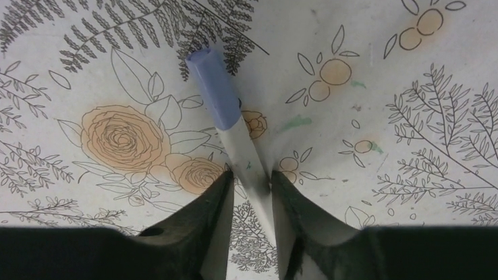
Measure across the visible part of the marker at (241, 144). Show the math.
Actual size ≈ 1.2 cm
Edges: (226, 151), (251, 141)
Apparent size = √((251 - 226)² + (151 - 141)²) = 27 px
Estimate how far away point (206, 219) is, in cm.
8.5
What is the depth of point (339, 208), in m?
0.167
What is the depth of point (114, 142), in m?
0.135
